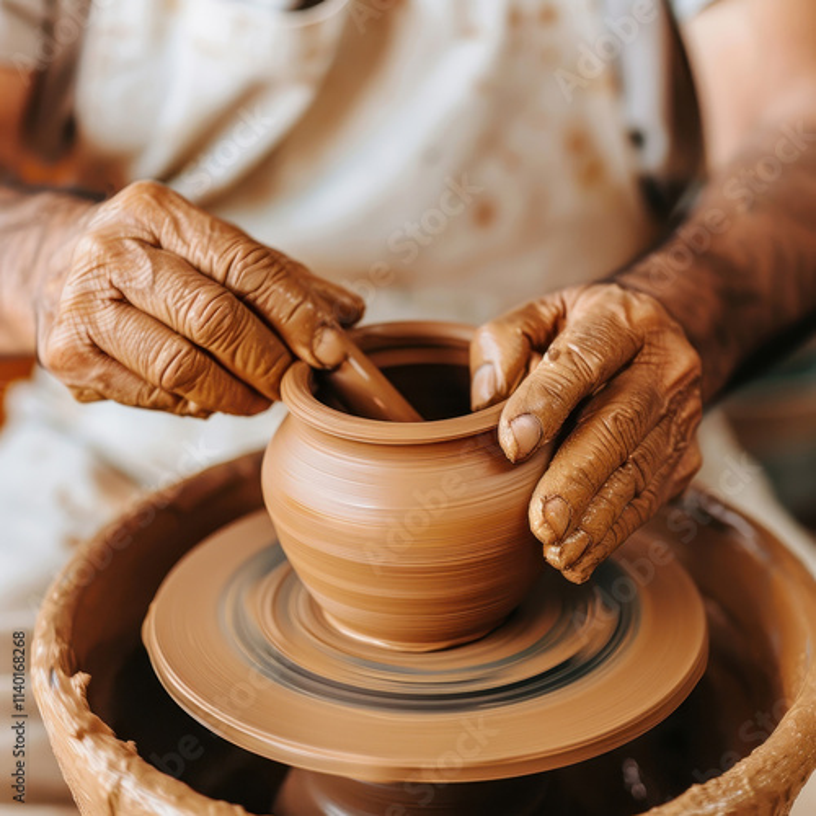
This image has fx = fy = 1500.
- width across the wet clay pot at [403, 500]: 11 centimeters
